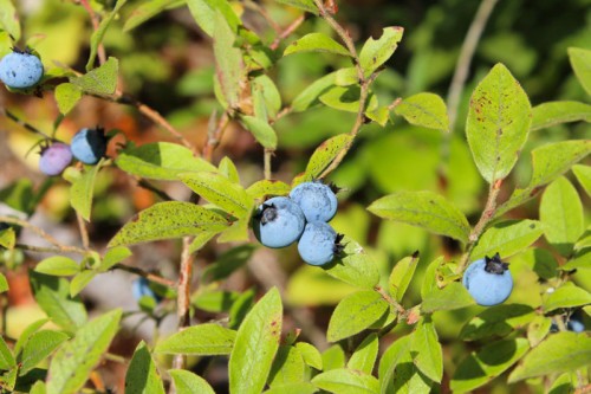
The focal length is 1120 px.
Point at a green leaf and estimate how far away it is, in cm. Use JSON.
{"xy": [498, 123], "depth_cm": 20.3}
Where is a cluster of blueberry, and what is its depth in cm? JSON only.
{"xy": [300, 223], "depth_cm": 19.2}
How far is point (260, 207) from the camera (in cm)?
19.3
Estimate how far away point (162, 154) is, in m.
0.233
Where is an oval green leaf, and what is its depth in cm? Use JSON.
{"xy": [168, 224], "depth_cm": 19.1}
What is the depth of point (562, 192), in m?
0.241
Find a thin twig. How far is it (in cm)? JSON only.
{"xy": [183, 295], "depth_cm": 23.7}
